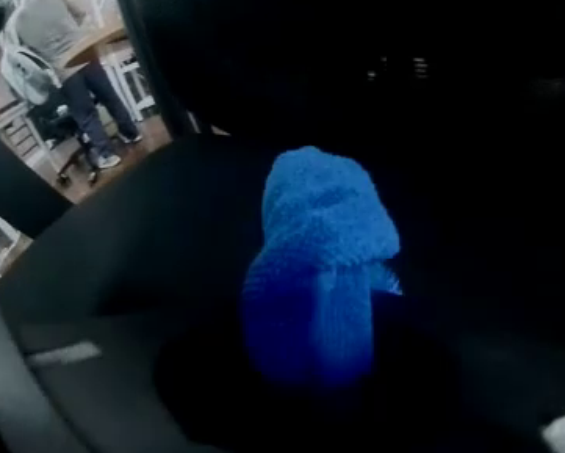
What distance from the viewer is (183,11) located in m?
0.133

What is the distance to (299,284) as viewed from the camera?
72 mm

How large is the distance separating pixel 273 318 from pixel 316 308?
0.60 inches

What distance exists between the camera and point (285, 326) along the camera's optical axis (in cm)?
7.6

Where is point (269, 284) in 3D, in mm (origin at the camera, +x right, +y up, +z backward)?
(-4, -18, -75)

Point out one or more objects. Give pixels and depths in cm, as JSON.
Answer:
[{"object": "bunched blue cloth", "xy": [320, 256], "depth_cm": 7.1}]

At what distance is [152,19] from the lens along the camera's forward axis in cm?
14.7

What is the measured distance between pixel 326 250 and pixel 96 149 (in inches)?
87.00

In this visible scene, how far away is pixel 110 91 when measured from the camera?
1364 mm

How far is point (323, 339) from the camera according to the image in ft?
0.234

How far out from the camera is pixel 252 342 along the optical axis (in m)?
0.081

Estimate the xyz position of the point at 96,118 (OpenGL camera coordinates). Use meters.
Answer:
(-1.416, 0.709, -1.430)

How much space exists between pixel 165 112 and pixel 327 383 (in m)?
0.530

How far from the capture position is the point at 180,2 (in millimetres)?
126
